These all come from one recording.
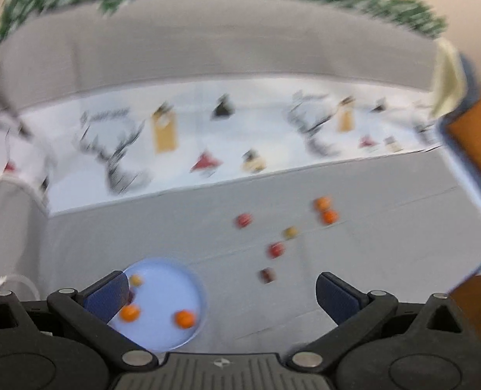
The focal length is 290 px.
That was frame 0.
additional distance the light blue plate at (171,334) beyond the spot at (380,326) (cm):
43.1
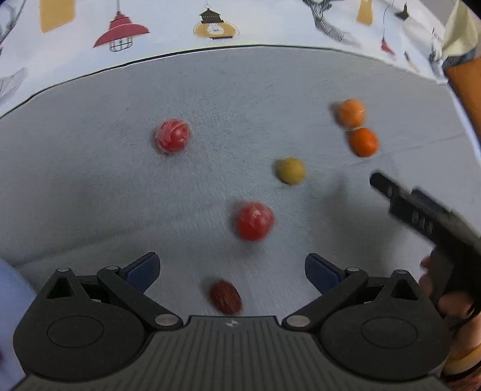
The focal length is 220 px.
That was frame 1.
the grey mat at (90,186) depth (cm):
17.6
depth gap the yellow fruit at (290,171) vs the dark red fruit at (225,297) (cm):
4.4
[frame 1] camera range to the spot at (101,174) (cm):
18.1
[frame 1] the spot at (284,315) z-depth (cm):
18.1
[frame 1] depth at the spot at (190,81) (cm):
22.6
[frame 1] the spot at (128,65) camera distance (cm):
21.6
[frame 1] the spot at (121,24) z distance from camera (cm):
21.1
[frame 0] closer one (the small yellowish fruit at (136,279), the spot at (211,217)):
small yellowish fruit at (136,279)
